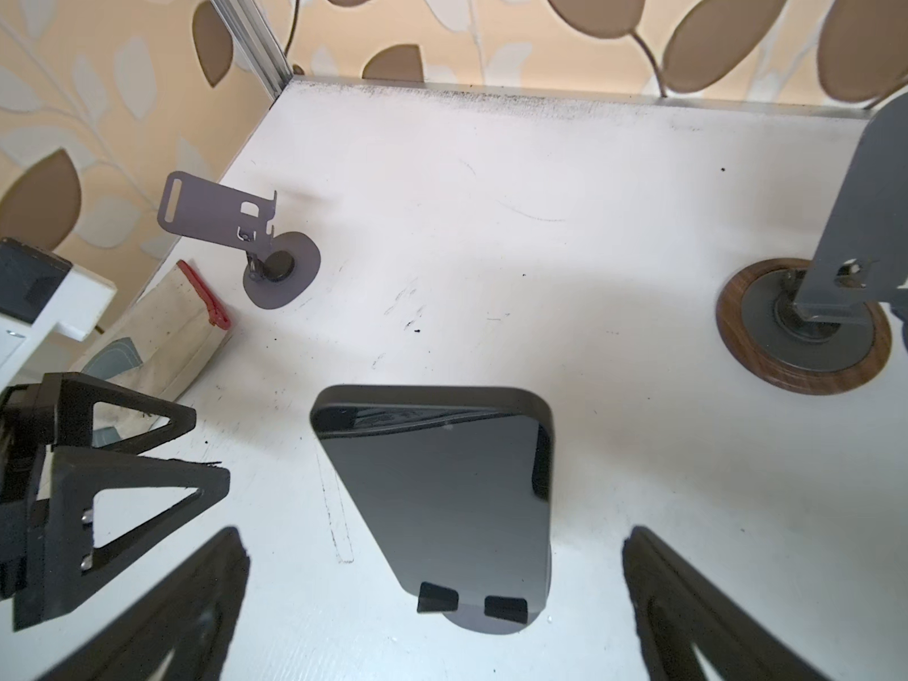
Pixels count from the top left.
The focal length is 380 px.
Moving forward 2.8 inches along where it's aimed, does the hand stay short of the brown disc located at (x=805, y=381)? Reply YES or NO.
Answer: YES.
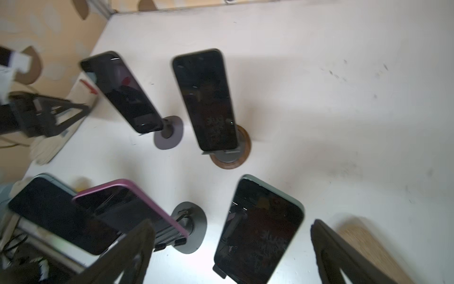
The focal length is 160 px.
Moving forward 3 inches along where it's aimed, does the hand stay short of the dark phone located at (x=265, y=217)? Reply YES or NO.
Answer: NO.
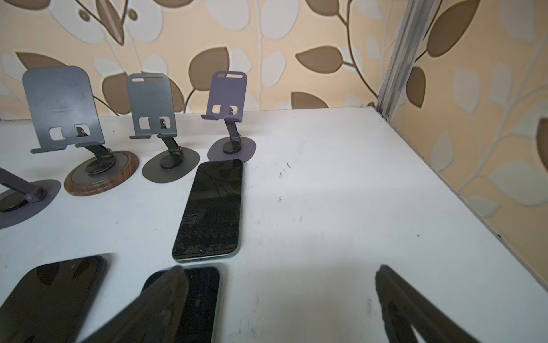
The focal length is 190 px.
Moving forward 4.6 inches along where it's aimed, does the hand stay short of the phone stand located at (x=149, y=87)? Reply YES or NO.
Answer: YES.
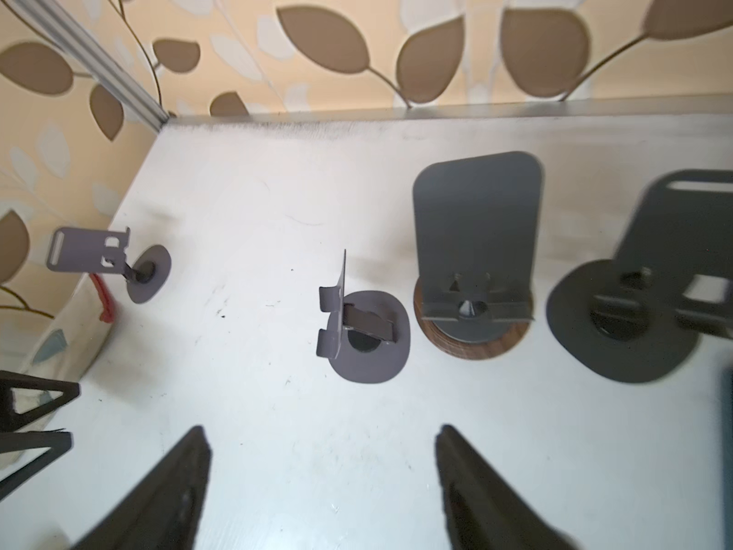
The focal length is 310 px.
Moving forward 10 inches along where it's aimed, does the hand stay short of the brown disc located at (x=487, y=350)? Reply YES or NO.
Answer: NO.
